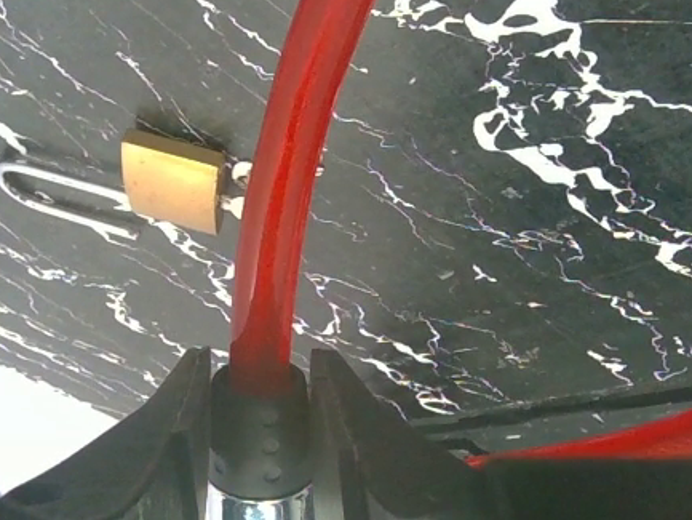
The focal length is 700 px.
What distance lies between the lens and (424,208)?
314mm

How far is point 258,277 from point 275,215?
1.3 centimetres

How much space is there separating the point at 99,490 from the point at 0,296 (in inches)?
19.44

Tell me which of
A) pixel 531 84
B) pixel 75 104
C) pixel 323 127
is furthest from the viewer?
pixel 75 104

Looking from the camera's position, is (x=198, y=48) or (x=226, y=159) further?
(x=226, y=159)

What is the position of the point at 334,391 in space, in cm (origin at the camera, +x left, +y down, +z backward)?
(0.2, 2.2, -11.4)

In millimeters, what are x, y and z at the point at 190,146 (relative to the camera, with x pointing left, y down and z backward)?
(68, -50, -299)

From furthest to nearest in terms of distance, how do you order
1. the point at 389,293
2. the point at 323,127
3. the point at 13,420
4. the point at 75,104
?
the point at 13,420, the point at 389,293, the point at 75,104, the point at 323,127

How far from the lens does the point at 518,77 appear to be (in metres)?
0.244

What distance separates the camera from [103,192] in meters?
0.338

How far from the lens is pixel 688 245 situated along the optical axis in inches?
11.84

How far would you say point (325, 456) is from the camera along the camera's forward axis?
12.1 centimetres

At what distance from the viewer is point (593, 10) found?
218 mm

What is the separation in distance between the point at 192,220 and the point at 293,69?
9.02 inches

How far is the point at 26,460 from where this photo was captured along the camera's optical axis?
2.292 ft

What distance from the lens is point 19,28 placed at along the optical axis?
0.268m

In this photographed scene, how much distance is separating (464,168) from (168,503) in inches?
8.97

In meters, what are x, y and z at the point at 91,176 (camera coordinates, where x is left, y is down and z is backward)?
(0.130, -0.042, -0.342)

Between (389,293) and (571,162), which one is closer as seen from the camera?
(571,162)

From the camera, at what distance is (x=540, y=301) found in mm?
358

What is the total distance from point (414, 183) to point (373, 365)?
0.634 feet

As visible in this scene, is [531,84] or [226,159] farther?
[226,159]

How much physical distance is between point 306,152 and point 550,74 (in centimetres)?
15.0
